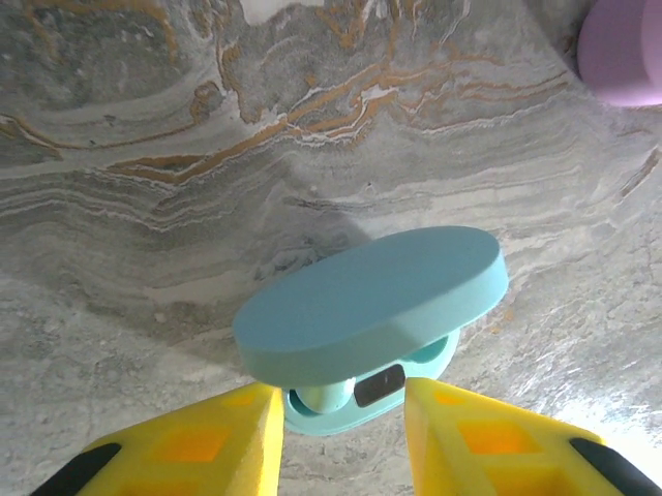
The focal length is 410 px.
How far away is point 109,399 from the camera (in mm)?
106

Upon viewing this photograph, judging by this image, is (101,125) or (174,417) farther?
(101,125)

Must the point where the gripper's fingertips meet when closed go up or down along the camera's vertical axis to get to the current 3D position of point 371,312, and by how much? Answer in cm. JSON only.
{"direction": "up", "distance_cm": 2.4}

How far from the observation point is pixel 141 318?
105mm

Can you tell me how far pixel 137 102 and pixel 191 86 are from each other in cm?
1.3

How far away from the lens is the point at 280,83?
105 millimetres

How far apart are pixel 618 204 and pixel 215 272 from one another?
14.9 cm

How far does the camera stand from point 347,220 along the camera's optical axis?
0.388 feet

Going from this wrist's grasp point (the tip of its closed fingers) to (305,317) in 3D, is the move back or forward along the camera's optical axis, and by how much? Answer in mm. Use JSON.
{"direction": "back", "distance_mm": 18}

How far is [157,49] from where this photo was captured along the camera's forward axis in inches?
3.71

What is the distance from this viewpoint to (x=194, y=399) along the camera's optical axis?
113 mm

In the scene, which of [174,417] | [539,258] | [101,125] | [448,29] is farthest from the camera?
[539,258]

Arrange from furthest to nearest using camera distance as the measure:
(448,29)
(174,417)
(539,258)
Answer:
(539,258), (448,29), (174,417)

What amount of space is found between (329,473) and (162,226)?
95mm

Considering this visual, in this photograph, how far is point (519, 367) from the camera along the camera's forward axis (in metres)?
0.153

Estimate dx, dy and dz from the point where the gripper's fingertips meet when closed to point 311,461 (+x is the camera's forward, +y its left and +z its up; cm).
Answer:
(3.7, 0.9, -3.4)

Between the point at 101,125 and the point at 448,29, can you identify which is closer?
the point at 101,125

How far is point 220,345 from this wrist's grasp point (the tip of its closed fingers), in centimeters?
4.0

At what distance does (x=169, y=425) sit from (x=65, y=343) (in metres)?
0.049

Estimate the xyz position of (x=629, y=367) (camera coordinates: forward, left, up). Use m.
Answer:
(0.175, -0.128, -0.052)

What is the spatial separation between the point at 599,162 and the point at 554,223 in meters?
0.028

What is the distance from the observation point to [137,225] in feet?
0.329

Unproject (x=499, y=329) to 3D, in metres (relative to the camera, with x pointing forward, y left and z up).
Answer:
(0.146, -0.059, -0.029)

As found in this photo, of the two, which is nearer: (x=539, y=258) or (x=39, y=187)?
(x=39, y=187)

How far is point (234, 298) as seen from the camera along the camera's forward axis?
11.2 cm

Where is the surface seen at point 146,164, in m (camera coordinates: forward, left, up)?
(0.098, 0.046, 0.020)

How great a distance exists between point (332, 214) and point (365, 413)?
0.056 meters
